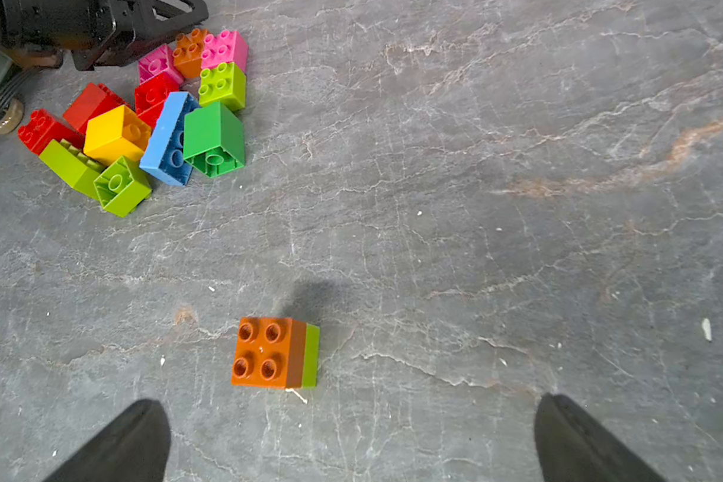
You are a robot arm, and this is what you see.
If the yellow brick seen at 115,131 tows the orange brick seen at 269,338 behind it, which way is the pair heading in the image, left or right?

left

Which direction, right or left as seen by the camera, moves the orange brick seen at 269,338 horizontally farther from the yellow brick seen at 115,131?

right

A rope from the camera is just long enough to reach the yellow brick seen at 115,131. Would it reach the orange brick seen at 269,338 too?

yes

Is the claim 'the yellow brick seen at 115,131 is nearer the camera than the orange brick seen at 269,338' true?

no

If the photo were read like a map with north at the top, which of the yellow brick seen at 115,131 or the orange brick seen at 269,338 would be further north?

the yellow brick

